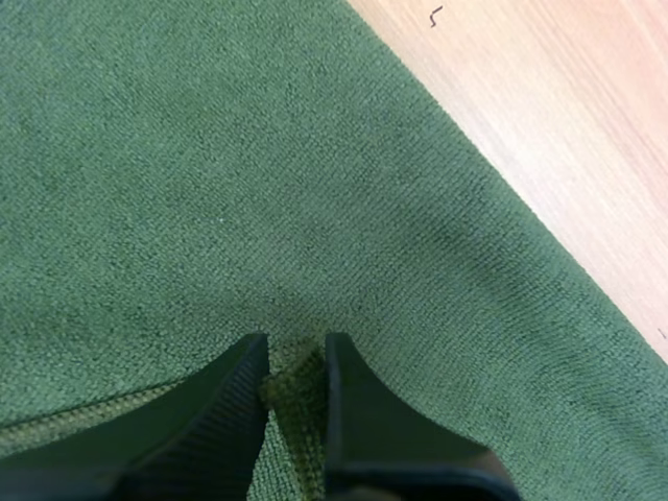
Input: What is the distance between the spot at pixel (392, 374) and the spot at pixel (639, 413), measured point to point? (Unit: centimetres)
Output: Around 8.8 centimetres
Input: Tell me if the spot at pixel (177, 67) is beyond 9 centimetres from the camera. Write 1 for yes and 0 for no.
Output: 1
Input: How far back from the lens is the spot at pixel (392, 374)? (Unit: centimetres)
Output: Around 13.7 centimetres
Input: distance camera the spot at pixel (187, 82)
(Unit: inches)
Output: Around 5.5 inches
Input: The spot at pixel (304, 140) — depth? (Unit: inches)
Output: Around 5.6 inches
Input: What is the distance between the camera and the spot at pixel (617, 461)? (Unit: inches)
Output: Around 5.6 inches
